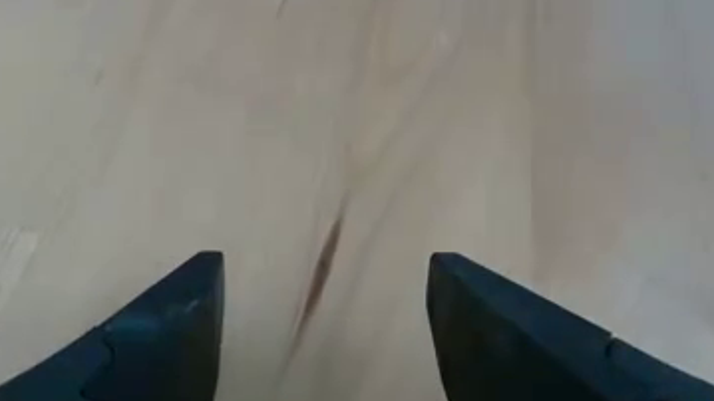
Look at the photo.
Tell me the distance from the camera to the surface at 420,130. Measure in mm. Number only.
=> 151
Depth of the surface at 100,6 from the viewer (mm)? Number only.
=> 138
Order the surface at 136,185 and the surface at 583,76 by distance to the camera: which is closest?
=> surface at 136,185
Please tell me the depth of the surface at 130,320 as seen from the camera. Measure in mm. Number only.
=> 75
How far from the surface at 583,76 is the surface at 253,241 (mm)? Number only.
=> 106
Can you tell how far the surface at 351,292 is from the camera (mm)? Number only.
=> 124
